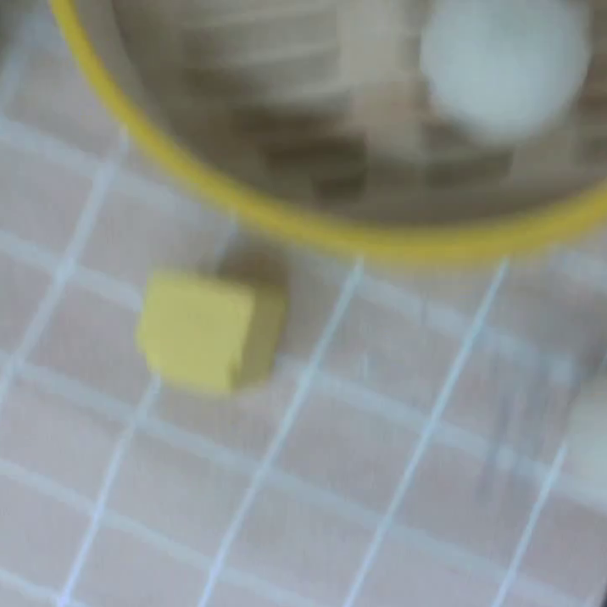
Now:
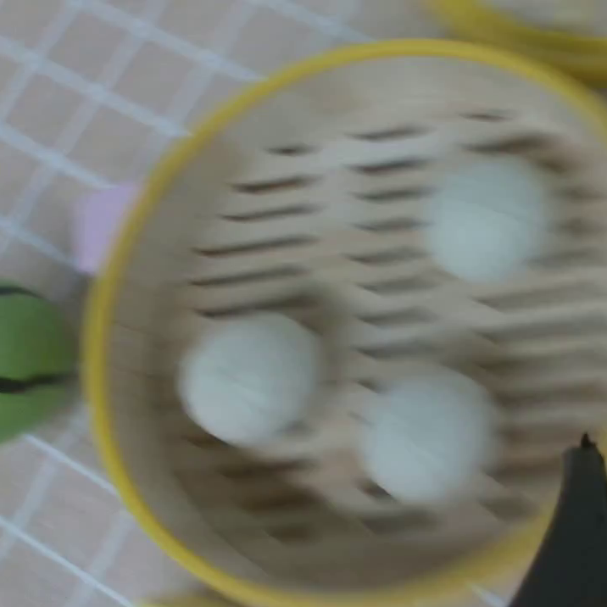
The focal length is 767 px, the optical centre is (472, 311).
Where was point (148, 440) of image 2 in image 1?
[127, 74]
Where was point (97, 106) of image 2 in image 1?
out of view
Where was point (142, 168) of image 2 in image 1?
out of view
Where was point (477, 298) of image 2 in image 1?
out of view
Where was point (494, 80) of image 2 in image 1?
out of view
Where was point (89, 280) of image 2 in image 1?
out of view
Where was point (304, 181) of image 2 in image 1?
out of view
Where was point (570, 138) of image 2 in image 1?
out of view
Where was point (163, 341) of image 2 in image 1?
out of view
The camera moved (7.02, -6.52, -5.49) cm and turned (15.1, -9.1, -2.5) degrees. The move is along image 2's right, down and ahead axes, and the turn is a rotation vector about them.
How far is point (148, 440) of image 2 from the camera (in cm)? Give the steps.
Match in image 1: (127, 74)
Lens distortion: small
Corrected for the turn = (127, 74) rotated by (-15.1, 9.1, 2.5) degrees = (282, 280)
Parallax in y = 280 - 440 = -160 px
Pixels from centre = 280 - 311 = -31 px
Depth = (focal length * move down - pixels from centre * move ahead) / parallax = (767 * (-6.52) - (-31) * (-5.49)) / (-160) = (-5000.84 - 170.19) / (-160) = -5171.03 / (-160) = 32.3 cm
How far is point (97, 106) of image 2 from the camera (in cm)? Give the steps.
Match in image 1: out of view, so can't triangulate
Depth by eye ~ 39.4 cm
